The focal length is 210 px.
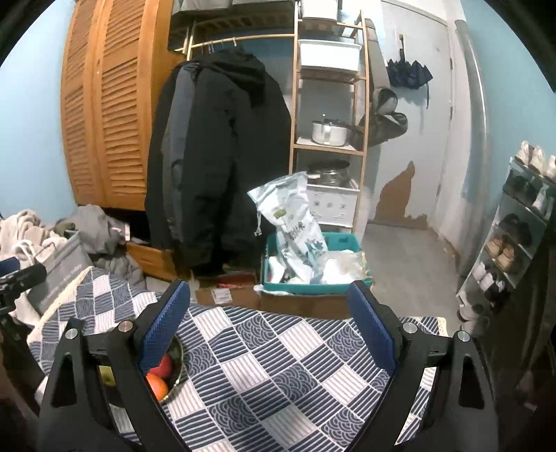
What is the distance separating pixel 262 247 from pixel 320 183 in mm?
363

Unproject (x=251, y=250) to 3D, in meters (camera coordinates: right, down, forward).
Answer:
(-0.062, 0.091, 0.772)

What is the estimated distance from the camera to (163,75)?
59.9 centimetres

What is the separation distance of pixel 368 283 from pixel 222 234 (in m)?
0.532

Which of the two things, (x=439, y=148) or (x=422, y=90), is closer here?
(x=422, y=90)

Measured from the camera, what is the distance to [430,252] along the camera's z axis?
1297 mm

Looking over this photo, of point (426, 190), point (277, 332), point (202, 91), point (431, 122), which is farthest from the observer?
point (426, 190)

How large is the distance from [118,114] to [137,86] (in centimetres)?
15.4

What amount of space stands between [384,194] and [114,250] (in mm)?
1879

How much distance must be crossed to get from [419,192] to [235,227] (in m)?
1.564

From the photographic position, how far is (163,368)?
0.999ft

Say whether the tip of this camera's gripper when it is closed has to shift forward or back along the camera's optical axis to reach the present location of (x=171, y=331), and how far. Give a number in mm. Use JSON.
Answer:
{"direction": "back", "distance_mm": 44}

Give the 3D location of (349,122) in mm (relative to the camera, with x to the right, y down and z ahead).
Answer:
(401, -509, 933)

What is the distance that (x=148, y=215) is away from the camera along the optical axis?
733 mm

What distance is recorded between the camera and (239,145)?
635mm

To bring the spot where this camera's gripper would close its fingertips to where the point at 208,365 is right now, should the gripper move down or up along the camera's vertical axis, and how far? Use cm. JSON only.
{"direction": "down", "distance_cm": 24.1}

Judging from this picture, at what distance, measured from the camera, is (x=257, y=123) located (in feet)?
2.211

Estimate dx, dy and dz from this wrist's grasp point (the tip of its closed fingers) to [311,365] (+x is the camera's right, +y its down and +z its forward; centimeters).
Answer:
(8.9, 26.0, 24.7)

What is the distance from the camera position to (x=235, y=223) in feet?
2.481

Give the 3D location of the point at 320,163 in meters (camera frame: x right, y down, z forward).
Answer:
(0.240, -0.288, 0.953)

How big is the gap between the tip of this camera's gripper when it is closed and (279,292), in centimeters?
51.9

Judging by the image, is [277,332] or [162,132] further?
[162,132]

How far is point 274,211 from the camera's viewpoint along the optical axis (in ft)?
2.054

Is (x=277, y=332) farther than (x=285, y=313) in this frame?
No

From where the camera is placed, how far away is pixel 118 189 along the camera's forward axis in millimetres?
802

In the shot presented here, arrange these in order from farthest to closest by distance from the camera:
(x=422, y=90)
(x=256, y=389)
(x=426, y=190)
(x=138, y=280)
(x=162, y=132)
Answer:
(x=426, y=190), (x=422, y=90), (x=138, y=280), (x=162, y=132), (x=256, y=389)

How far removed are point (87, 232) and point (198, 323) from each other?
0.716 m
